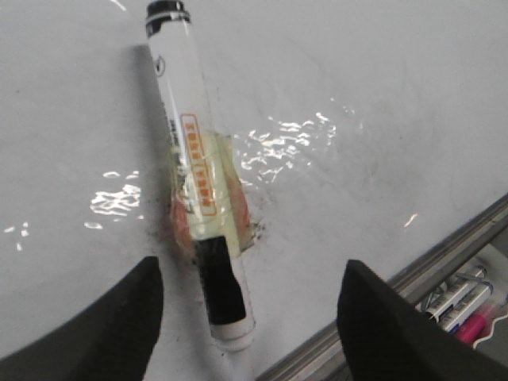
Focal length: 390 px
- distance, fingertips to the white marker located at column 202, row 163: 4.1 centimetres.
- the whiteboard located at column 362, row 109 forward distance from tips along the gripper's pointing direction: 11.1 centimetres.
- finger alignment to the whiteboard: Right: 6.0 centimetres, then up: 3.1 centimetres.
